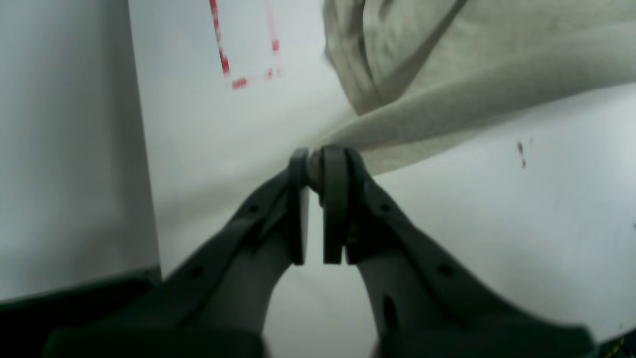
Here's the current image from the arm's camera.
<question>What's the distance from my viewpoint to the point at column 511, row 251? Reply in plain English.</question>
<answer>The point at column 511, row 251 appears at a camera distance of 255 mm.</answer>
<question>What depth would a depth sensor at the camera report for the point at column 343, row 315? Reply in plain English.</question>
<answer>The estimated depth of the point at column 343, row 315 from the camera is 296 mm.</answer>
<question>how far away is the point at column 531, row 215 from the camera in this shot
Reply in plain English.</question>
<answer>Measured from the camera, the point at column 531, row 215 is 252 mm away.</answer>
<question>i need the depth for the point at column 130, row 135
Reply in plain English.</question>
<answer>The image puts the point at column 130, row 135 at a depth of 464 mm.</answer>
